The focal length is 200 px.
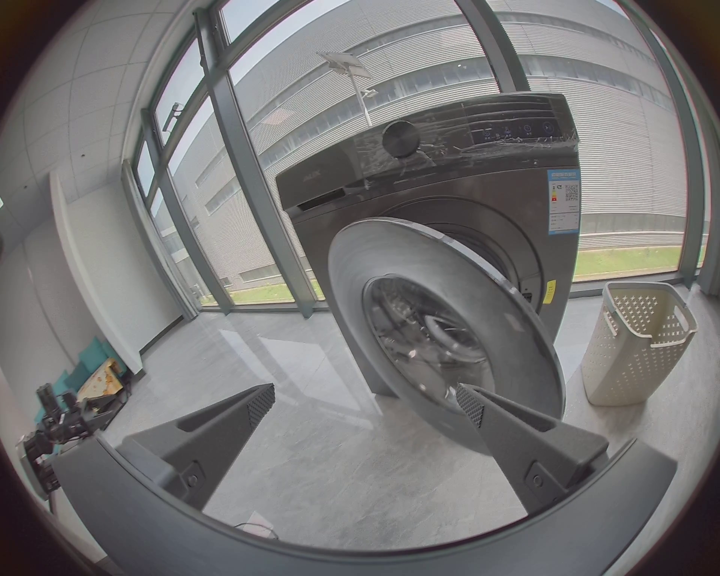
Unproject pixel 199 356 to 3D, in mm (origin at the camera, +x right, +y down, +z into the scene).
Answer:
(-1530, 662, 1477)

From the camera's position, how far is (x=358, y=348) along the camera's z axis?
0.59 meters

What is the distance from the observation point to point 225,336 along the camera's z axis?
1.67 meters

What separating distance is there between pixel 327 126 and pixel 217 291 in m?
2.16

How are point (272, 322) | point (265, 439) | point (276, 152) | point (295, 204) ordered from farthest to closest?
point (272, 322) → point (276, 152) → point (265, 439) → point (295, 204)

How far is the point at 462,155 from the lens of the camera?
239mm

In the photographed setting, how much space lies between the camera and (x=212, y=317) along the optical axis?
7.581 feet

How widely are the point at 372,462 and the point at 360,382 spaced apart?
35.7cm

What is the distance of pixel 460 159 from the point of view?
0.24 m

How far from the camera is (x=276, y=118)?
2.914ft

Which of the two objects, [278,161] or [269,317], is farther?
[269,317]

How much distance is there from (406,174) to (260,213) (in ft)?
3.75

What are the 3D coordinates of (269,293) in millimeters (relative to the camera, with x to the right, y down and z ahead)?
(-897, 56, 1837)

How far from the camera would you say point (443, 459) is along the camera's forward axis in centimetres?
45.4

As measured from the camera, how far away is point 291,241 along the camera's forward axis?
1.35 meters

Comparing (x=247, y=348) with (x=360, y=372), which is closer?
(x=360, y=372)

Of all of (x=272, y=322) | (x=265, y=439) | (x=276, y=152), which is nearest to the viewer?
(x=265, y=439)

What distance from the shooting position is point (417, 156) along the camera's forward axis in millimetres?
265

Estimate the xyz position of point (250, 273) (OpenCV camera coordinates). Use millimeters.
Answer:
(-1072, -132, 1762)

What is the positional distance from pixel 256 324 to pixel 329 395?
4.009 feet

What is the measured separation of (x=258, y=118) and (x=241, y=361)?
1.67 meters

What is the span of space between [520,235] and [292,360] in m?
1.20

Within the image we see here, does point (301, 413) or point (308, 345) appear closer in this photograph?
point (301, 413)
